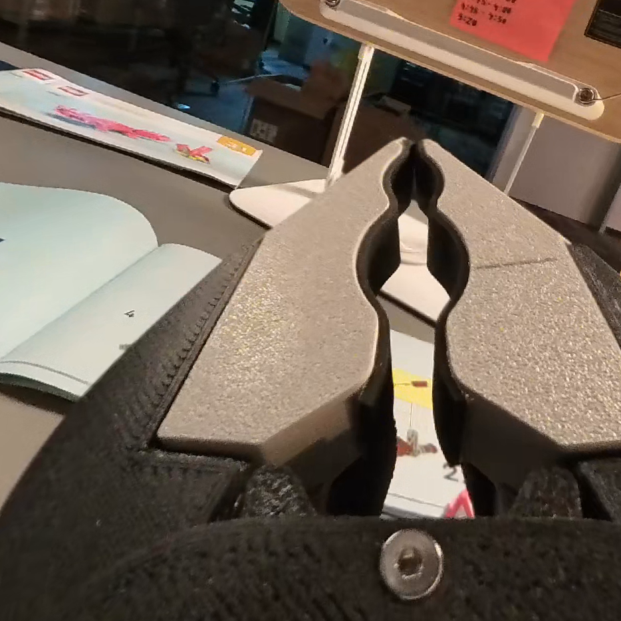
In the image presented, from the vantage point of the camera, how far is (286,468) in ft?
0.237

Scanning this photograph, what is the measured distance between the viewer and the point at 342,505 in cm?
20.1

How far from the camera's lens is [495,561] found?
5.4 centimetres

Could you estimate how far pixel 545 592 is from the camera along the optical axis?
0.168 feet

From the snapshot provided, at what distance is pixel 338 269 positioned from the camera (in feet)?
0.303

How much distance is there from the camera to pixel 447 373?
0.076 m

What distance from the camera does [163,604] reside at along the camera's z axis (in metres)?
0.058

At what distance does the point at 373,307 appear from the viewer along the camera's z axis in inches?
3.32
